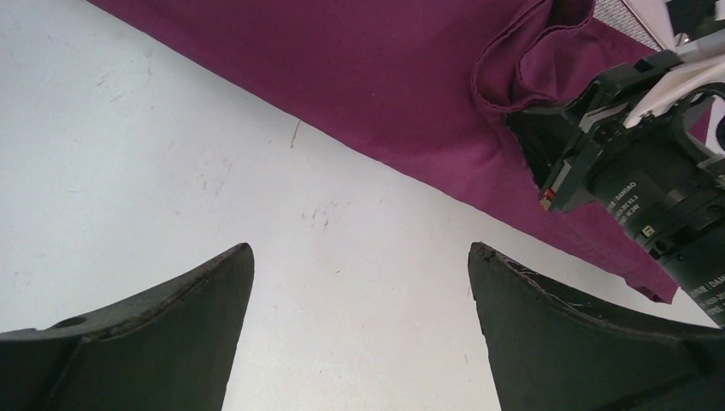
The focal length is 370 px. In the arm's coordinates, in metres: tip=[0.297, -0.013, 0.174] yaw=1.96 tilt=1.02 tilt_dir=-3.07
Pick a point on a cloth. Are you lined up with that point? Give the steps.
Cloth: pixel (401, 73)
Spot straight below the gripper: (270, 241)
Error right in the image ≈ 0.107 m
Error up in the image ≈ 0.147 m
Image right, in the arm's axes = (cos(yaw), sin(yaw)) = (cos(1.96), sin(1.96)) = (-0.379, 0.925)
Image up, in the arm's axes = (-sin(yaw), cos(yaw)) = (-0.925, -0.379)
Move = error right * image right + error up * image up = 0.107 * (-0.379, 0.925) + 0.147 * (-0.925, -0.379) = (-0.177, 0.043) m
New position = tip + move = (0.297, -0.013) + (-0.177, 0.043) = (0.120, 0.030) m
Distance to move = sqrt((-0.177)^2 + 0.043^2) = 0.182 m
Lined up (within 0.02 m)? 0.182 >= 0.02, so no
